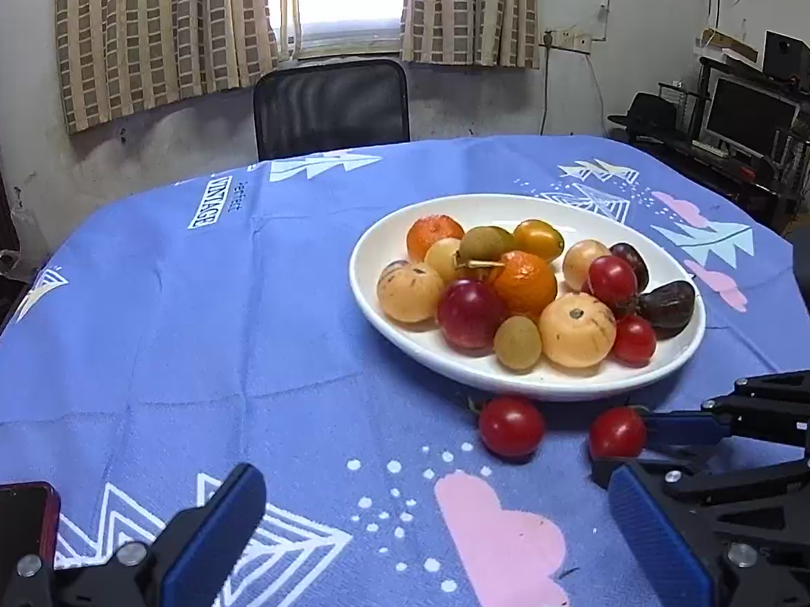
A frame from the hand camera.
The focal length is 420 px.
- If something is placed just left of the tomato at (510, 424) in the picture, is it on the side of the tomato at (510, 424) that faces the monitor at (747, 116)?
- no
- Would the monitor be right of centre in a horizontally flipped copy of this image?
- no
